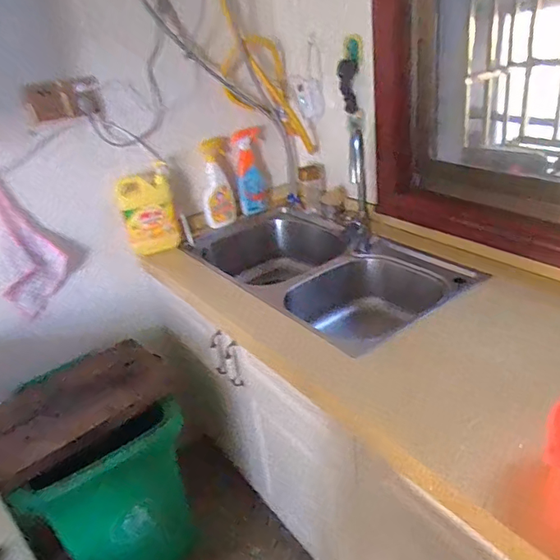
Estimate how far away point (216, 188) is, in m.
1.50
